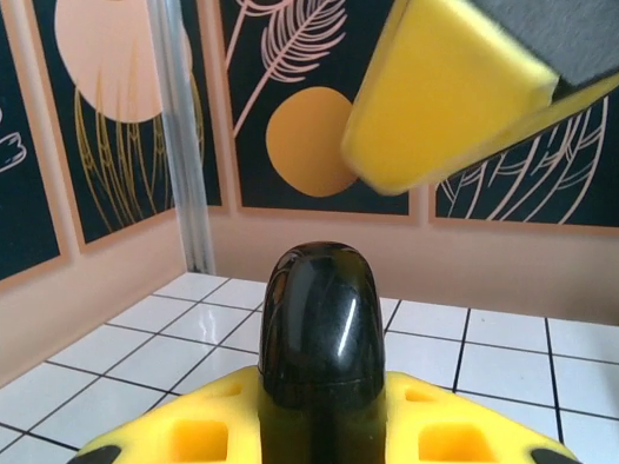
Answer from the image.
what is distance of the black case at 321,366 to the camera
Report lengths in mm. Return JSON.
Answer:
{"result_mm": 66}
What's the difference between how far the point at 230,30 is and how far the point at 541,388 is from the camera (mm)? Return JSON.
Answer:
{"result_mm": 270}
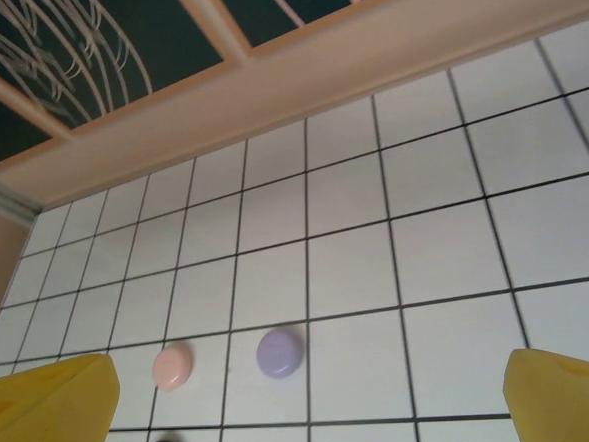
what is distance of the pink case at 172,365 to the camera
Report lengths in mm. Return JSON.
Answer:
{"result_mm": 462}
What's the difference between how far the point at 64,109 is and how far the point at 444,287 is from the camera (mm)? Return JSON.
Answer:
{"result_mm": 246}
